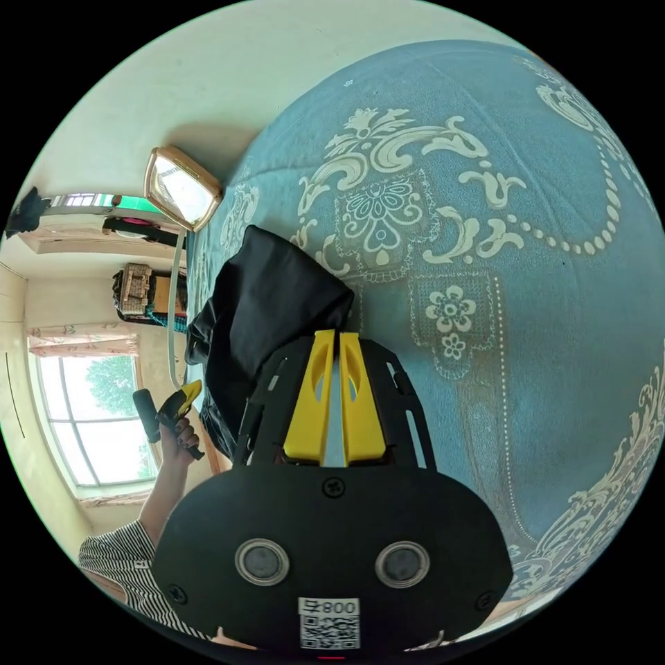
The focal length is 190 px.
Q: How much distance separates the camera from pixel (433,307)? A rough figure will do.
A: Approximately 13 centimeters.
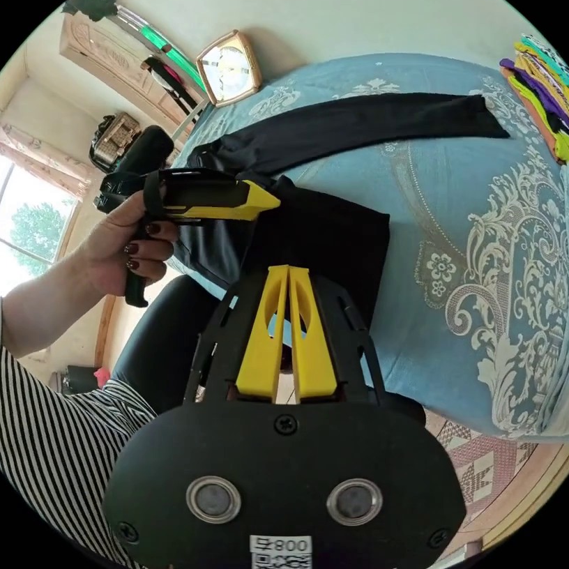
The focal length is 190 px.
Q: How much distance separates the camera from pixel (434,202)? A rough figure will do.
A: Approximately 21 centimeters.
